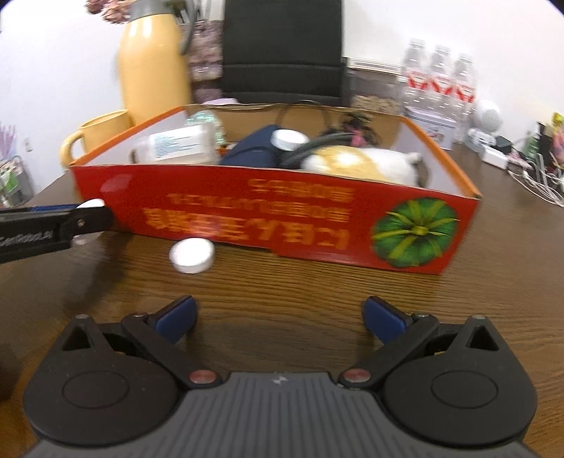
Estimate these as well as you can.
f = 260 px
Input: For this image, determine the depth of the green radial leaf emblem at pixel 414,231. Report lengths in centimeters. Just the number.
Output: 15.1
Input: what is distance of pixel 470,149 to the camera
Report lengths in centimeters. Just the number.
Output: 46.2
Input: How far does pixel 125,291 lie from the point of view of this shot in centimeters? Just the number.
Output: 16.0
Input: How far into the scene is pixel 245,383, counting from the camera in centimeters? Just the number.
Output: 5.3
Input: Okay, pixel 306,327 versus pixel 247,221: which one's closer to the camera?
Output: pixel 306,327
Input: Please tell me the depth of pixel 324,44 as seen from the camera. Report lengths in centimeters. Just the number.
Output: 39.1
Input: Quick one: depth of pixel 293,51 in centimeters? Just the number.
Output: 41.6
